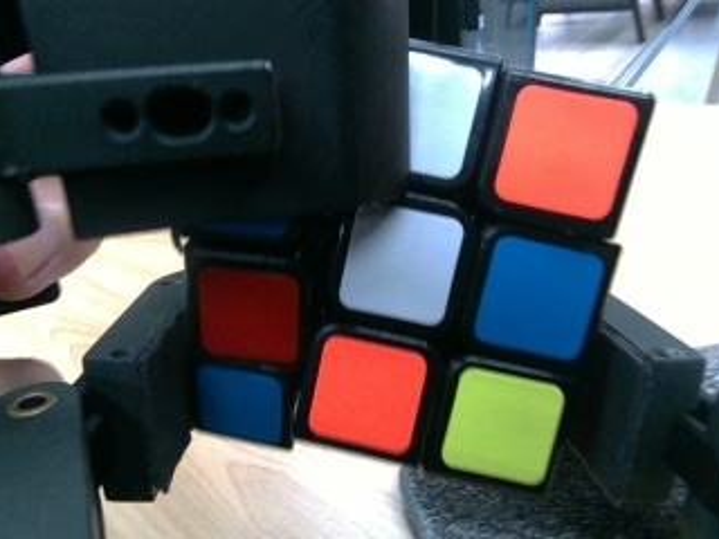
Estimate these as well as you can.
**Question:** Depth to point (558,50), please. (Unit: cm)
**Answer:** I'd say 281.3 cm.

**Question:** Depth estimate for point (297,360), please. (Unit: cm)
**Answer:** 6.9 cm or so.

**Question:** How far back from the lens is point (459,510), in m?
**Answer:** It's roughly 0.161 m from the lens.

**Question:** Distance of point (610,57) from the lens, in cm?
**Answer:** 256.9 cm.

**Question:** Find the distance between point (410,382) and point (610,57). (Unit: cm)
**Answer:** About 301.7 cm apart.

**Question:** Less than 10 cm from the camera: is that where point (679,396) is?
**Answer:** Yes.

